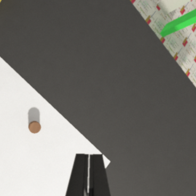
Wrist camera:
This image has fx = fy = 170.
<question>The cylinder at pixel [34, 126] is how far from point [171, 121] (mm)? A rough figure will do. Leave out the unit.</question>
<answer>474</answer>
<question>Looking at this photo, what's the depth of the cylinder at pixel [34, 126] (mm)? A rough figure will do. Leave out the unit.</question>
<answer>373</answer>
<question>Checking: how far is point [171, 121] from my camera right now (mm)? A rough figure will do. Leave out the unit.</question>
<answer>611</answer>
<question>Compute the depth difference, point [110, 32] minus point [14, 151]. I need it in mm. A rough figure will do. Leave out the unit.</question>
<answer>129</answer>
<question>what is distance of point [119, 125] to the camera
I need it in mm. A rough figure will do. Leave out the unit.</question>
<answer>509</answer>
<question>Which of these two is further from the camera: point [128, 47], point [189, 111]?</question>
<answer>point [189, 111]</answer>
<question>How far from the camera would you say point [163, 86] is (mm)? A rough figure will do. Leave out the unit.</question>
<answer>598</answer>
